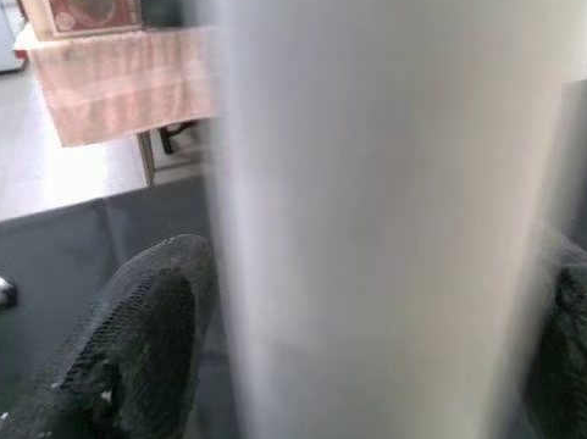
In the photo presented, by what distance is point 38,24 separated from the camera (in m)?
0.777

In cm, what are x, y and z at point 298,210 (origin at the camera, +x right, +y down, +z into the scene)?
(0.1, -0.1, 5.6)

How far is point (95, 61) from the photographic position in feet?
2.726

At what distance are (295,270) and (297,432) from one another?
0.028 m

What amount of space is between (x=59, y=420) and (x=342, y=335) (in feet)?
0.111

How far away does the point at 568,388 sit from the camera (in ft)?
0.224

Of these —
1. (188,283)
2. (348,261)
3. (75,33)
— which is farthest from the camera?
(75,33)

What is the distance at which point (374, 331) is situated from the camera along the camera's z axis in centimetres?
6.1

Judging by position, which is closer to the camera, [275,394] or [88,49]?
[275,394]

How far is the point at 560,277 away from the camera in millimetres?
71

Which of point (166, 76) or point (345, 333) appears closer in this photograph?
point (345, 333)

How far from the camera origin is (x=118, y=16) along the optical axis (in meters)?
0.808

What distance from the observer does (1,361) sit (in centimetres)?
27.7

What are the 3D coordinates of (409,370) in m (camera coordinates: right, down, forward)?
(0.015, 0.019, 0.063)

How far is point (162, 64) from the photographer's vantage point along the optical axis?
2.876 ft

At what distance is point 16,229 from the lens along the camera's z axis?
388mm

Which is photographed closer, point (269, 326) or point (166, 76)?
point (269, 326)

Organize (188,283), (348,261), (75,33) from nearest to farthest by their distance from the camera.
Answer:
(348,261) → (188,283) → (75,33)

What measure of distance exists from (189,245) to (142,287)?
16mm

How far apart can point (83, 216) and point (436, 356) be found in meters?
0.388

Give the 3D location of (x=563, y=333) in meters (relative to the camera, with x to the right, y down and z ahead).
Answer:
(0.038, 0.016, 0.069)

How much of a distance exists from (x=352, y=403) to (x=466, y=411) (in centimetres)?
1.6

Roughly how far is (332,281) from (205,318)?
0.035 meters
